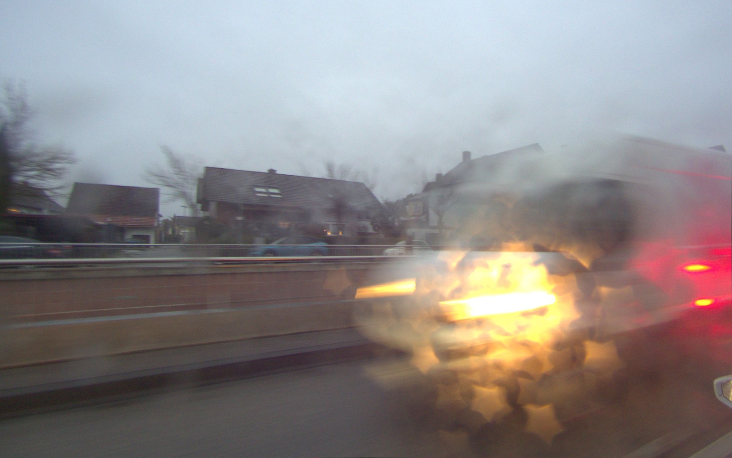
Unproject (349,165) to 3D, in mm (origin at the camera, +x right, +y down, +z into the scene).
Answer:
(-868, -2886, 17133)

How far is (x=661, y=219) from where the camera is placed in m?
3.92

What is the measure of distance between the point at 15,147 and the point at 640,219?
26490 millimetres

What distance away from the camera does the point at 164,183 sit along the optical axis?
44.4ft

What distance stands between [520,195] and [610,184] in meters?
1.06

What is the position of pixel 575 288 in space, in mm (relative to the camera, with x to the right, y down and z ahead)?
(1739, 459, 3154)

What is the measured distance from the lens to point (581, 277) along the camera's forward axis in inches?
125

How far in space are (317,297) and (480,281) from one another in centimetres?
1153

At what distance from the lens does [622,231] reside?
3259mm

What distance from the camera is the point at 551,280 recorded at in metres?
3.16

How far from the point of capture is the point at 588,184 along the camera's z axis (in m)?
3.92

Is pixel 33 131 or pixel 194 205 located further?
pixel 33 131

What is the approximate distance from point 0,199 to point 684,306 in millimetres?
26237

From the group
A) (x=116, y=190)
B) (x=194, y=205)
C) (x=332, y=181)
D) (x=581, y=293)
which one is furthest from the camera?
(x=116, y=190)

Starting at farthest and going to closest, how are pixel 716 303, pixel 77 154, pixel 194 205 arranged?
pixel 77 154 > pixel 194 205 > pixel 716 303

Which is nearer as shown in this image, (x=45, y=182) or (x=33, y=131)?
(x=33, y=131)

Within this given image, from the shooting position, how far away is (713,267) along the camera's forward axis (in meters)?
4.22

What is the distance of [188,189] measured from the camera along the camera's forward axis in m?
14.0

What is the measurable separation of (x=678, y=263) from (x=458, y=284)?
232cm

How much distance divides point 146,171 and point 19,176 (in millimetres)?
12384

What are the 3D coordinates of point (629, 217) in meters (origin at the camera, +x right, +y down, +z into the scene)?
(2.67, -0.14, 3.85)

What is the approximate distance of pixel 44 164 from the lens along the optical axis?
2083cm

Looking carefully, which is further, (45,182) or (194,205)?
(45,182)
